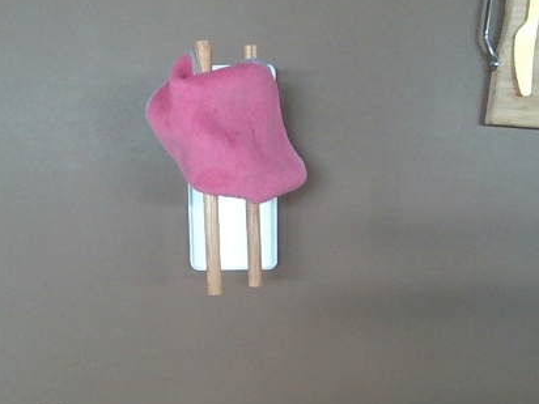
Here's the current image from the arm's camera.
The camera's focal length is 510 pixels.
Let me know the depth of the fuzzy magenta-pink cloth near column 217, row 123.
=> Approx. 46.7 cm
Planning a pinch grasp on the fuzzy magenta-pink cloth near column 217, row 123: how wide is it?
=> Approx. 12.2 cm
